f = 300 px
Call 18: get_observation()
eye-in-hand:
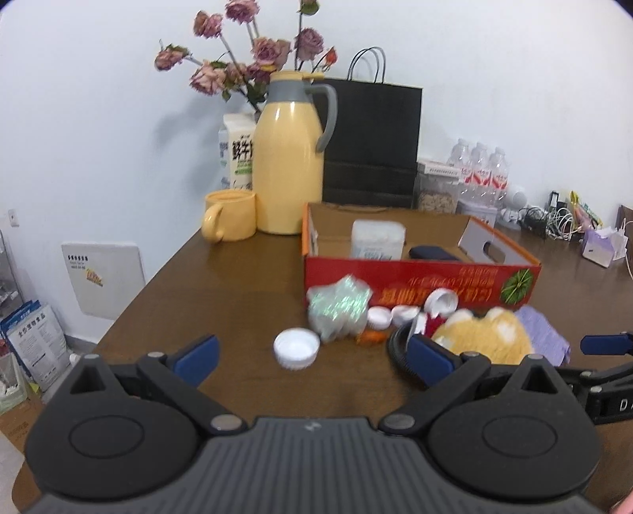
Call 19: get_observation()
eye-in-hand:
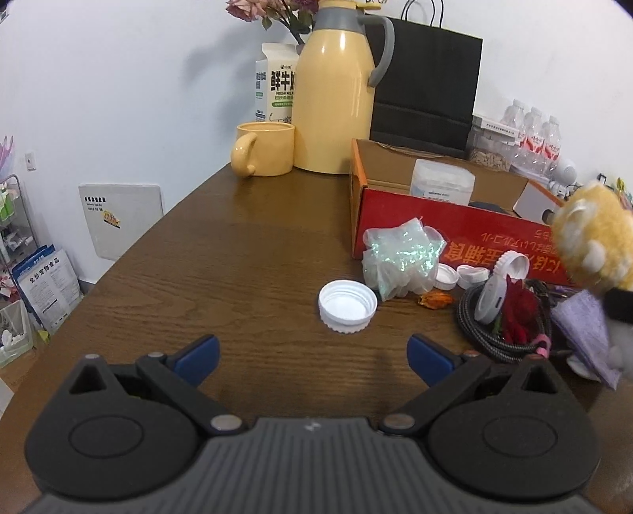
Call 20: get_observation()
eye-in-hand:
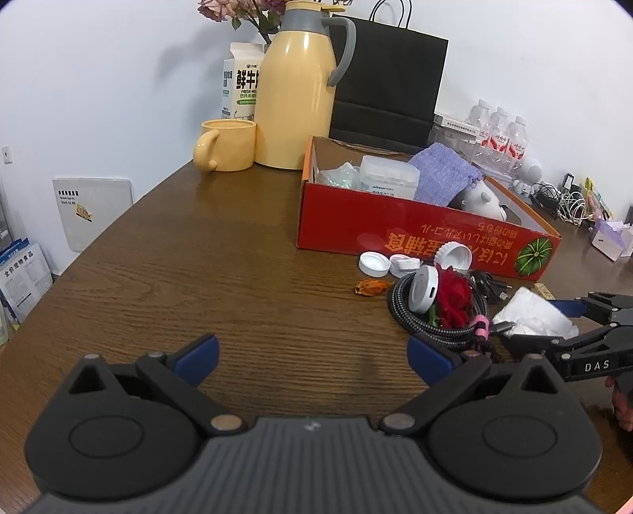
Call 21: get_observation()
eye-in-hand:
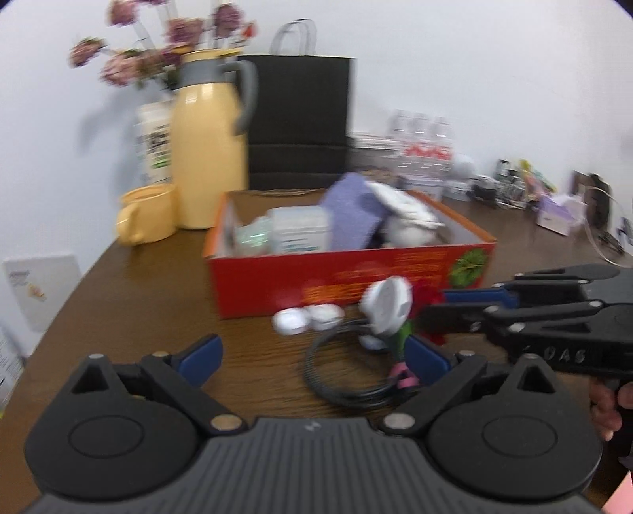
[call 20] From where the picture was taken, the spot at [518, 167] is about 64.7 centimeters away.
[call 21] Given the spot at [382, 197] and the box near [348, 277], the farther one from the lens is the spot at [382, 197].
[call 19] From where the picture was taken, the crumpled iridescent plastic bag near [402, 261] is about 19.9 centimeters away.
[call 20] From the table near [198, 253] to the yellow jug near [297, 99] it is 31.4 centimeters.
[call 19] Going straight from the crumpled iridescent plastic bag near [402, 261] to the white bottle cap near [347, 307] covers 4.9 centimeters.
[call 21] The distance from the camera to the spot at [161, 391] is 7.2 centimeters.
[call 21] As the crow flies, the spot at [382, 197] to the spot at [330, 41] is 52.0 centimeters.
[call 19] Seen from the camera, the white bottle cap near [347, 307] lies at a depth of 20.4 centimeters.
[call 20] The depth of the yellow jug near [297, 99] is 42.8 centimeters.
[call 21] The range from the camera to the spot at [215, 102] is 40.7 centimeters.
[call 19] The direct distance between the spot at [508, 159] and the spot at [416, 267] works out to 54.6 centimeters.
